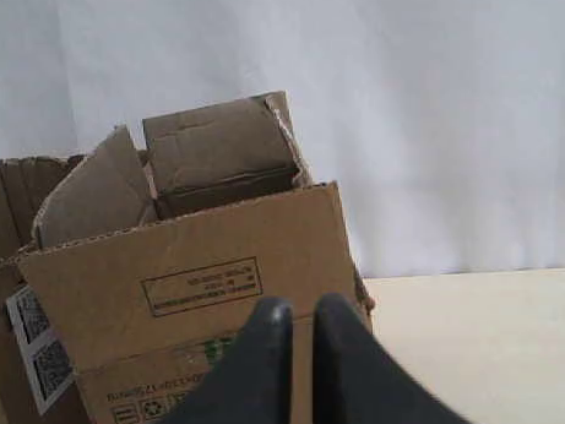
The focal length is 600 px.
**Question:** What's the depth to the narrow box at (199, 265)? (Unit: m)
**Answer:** 0.281m or so.

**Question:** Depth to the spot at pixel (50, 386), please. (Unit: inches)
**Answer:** 15.8in, roughly.

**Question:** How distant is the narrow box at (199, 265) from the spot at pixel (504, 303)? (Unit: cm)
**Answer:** Estimated: 42.7cm.

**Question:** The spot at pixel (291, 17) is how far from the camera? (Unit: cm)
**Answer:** I'd say 60.9cm.

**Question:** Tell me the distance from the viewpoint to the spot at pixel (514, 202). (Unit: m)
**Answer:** 0.645m or so.

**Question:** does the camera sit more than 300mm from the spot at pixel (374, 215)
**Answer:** Yes

